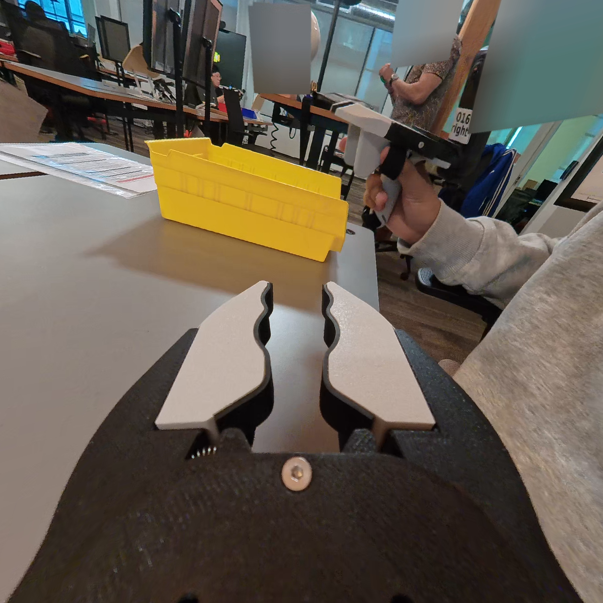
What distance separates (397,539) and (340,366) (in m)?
0.041

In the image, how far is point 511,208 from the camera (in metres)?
3.942

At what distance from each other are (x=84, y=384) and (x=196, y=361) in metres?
0.149

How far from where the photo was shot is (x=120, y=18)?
489.0 cm

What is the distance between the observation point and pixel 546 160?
3.741 metres

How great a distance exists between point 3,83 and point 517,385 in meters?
2.982

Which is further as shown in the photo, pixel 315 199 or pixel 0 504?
pixel 315 199

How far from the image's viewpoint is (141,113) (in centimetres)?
202.5

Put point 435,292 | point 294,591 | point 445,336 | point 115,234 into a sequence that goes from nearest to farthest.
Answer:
point 294,591 < point 115,234 < point 435,292 < point 445,336

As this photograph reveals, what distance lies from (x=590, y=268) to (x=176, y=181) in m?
0.452

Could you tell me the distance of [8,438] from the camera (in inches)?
5.43

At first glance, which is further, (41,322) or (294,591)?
(41,322)

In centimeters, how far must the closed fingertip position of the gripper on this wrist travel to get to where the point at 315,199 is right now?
24.4

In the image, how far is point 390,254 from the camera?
272.4cm

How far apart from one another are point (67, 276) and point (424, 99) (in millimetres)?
2146

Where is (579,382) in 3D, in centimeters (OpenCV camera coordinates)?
(19.0, 5.6, 17.3)

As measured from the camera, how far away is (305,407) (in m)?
0.198

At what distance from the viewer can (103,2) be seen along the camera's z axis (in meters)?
4.771

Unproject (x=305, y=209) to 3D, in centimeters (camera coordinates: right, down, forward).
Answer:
(0.6, -13.1, 35.9)

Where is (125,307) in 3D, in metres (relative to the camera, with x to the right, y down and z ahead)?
(-0.163, 0.006, 0.235)

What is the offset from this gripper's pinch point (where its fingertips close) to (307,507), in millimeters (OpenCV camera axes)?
(3, 46, -99)

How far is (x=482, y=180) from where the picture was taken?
1861 mm

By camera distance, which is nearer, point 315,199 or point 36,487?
point 36,487

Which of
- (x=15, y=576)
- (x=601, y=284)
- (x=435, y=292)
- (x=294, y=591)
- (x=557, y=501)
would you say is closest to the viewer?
(x=294, y=591)

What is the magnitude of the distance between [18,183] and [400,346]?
0.570m

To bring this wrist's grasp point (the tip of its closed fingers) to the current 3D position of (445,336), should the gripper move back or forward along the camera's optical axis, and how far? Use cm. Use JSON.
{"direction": "forward", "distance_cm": 157.5}

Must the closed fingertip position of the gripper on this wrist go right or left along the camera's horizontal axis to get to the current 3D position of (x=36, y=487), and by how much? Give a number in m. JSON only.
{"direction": "left", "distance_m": 0.130}
